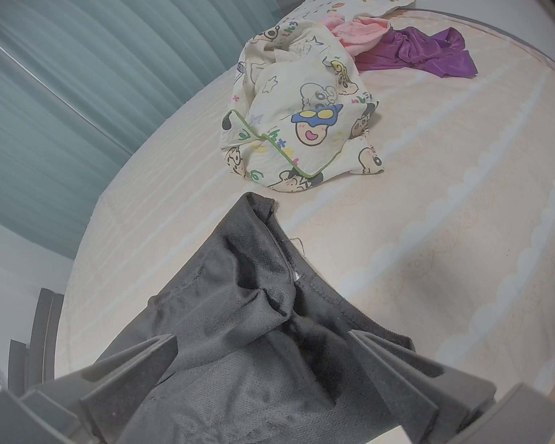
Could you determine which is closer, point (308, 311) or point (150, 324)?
point (308, 311)

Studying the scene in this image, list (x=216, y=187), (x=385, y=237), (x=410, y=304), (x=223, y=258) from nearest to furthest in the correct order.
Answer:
(x=410, y=304), (x=385, y=237), (x=223, y=258), (x=216, y=187)

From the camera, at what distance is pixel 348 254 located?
0.138 meters

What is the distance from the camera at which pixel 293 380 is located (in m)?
0.086

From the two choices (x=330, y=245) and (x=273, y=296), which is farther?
(x=330, y=245)

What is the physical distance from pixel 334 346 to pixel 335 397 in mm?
31

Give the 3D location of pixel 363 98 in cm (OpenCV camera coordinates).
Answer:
(9.4, -13.3, 17.6)

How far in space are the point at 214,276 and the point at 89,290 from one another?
512mm

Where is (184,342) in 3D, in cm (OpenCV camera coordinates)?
(-8.2, 10.8, 13.4)

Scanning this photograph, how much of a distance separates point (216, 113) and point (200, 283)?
1.556 ft

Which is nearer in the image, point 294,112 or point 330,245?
point 330,245

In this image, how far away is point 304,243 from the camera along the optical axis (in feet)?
0.519

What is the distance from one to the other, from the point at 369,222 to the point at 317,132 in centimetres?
8.9

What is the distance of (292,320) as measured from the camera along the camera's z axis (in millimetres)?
107

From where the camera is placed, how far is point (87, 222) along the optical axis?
1.347 m

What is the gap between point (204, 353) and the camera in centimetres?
11.6

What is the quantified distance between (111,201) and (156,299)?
781mm

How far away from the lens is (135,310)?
209 mm

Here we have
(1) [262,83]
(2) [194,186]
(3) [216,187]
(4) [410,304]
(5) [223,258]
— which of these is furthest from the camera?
(2) [194,186]

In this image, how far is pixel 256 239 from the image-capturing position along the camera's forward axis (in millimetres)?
159

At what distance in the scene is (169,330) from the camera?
153mm

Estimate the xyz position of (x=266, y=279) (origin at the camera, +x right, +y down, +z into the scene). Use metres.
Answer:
(-0.008, 0.045, 0.143)

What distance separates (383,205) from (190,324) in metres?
0.195
